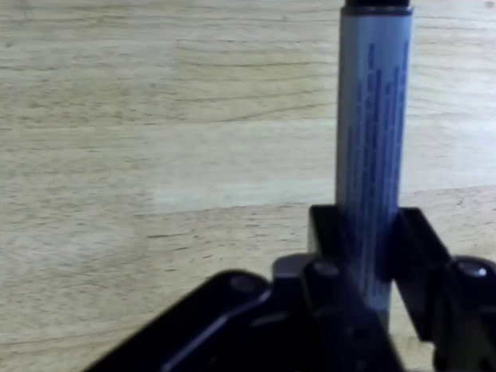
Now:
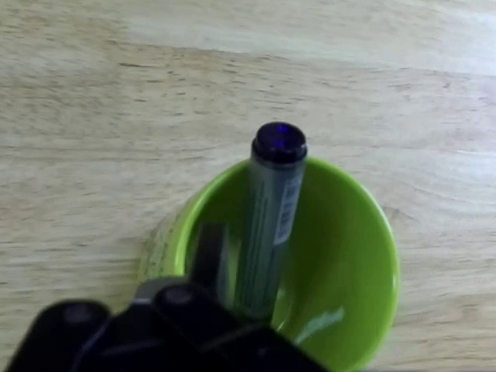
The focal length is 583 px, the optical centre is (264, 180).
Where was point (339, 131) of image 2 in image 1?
hidden
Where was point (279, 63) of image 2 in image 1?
[298, 208]
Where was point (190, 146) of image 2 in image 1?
hidden
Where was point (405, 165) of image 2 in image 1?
hidden
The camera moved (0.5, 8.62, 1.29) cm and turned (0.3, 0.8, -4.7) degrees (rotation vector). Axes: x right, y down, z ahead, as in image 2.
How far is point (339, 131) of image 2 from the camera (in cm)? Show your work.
Match in image 1: hidden, so can't triangulate
Estimated depth ~ 33.3 cm
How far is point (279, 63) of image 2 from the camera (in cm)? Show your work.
Match in image 1: (298, 208)
Lens distortion: small
With the camera's turn undone = (298, 208) rotated by (-0.3, -0.8, 4.7) degrees = (287, 213)
Parallax in y = 213 - 63 = 150 px
Pixels from centre = 213 - 180 = 33 px
Depth = (focal length * move down - pixels from centre * move ahead) / parallax = (583 * 8.62 - 33 * 1.29) / 150 = (5025.46 - 42.57) / 150 = 4982.89 / 150 = 33.2 cm
